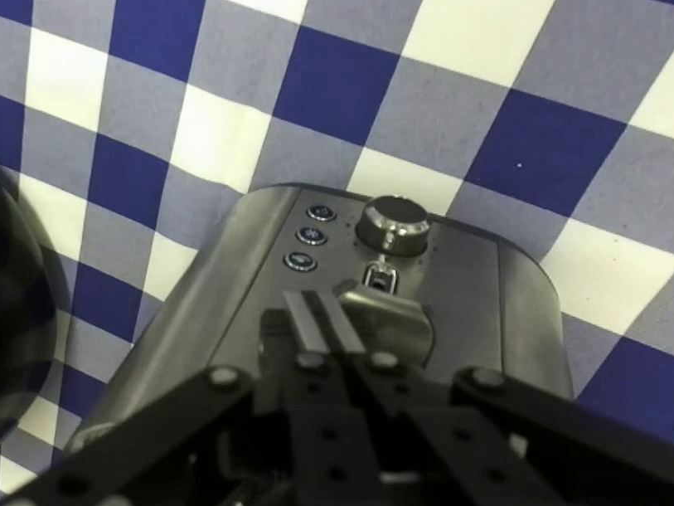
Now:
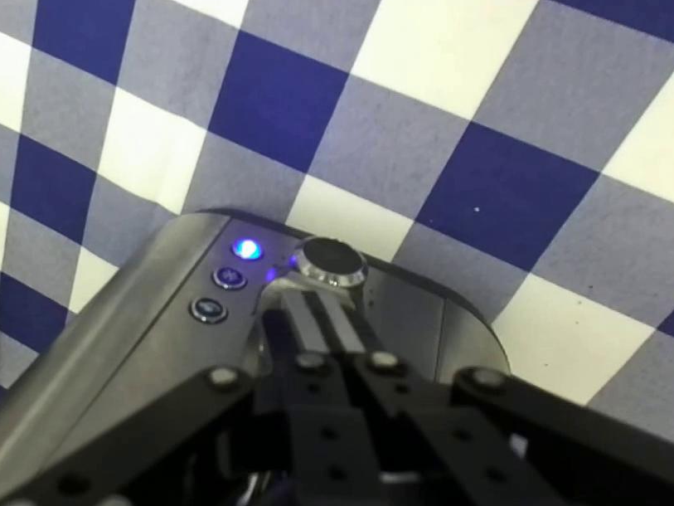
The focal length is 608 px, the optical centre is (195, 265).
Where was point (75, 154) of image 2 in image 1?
[149, 147]
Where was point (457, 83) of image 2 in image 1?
[497, 56]
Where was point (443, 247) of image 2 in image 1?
[490, 202]
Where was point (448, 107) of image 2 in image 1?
[489, 78]
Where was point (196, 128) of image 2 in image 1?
[261, 115]
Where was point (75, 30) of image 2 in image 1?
[148, 36]
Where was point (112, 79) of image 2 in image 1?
[183, 77]
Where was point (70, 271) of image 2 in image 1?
[145, 255]
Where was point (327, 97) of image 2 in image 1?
[380, 78]
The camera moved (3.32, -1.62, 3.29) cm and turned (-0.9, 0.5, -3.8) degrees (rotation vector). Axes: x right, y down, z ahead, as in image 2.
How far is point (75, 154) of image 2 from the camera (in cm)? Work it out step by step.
In image 1: (149, 147)
Lens distortion: small
With the camera's turn undone = (149, 147) rotated by (0.9, -0.5, 3.8) degrees = (152, 134)
Disparity in x = 152 - 75 = 77 px
Pixels from centre = 152 - 195 = -43 px
Depth = (focal length * move right - pixels from centre * move ahead) / disparity = (608 * 3.32 - (-43) * 3.29) / 77 = (2018.56 - (-141.47)) / 77 = 2160.03 / 77 = 28.1 cm
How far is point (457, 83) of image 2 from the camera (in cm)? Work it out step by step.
In image 1: (497, 56)
Lens distortion: small
With the camera's turn undone = (497, 56) rotated by (0.9, -0.5, 3.8) degrees = (505, 67)
Disparity in x = 505 - 457 = 48 px
Pixels from centre = 505 - 195 = 310 px
Depth = (focal length * move right - pixels from centre * move ahead) / disparity = (608 * 3.32 - 310 * 3.29) / 48 = (2018.56 - 1019.9) / 48 = 998.66 / 48 = 20.8 cm
